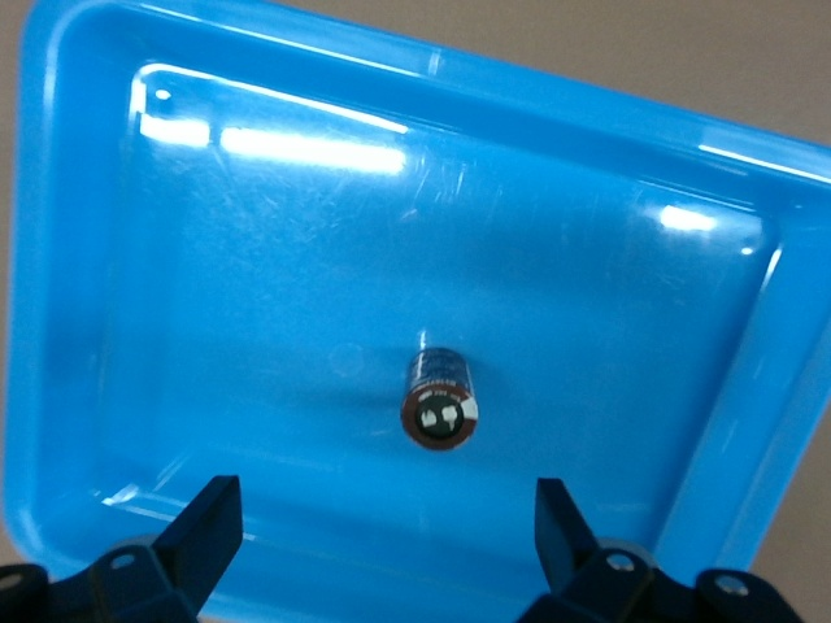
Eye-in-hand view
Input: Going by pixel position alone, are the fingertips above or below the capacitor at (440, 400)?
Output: Below.
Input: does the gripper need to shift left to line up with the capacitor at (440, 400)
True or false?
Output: False.
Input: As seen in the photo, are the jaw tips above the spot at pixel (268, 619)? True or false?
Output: True.
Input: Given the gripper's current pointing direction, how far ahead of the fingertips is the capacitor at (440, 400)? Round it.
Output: 3 cm.
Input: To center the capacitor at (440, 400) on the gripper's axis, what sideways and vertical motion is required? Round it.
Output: Right by 2 cm, up by 3 cm.
